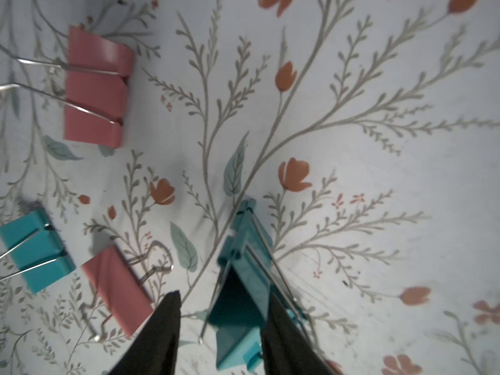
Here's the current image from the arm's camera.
(1) After a vertical cut through the gripper's center, which piece, right or left, should I keep to hold on to the pink binder clip @ (117, 285)?
Solution: left
(2) In a horizontally flipped copy of this photo, which side would the pink binder clip @ (117, 285) be on compared with the teal binder clip @ (32, 240), left or right?
Solution: left
